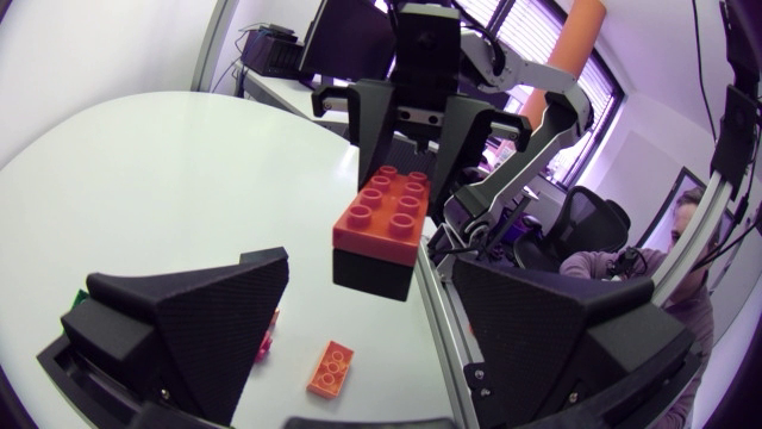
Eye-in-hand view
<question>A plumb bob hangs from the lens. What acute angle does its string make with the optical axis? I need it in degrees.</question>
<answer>60°.</answer>
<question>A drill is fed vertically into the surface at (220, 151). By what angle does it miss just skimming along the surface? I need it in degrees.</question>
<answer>90°.</answer>
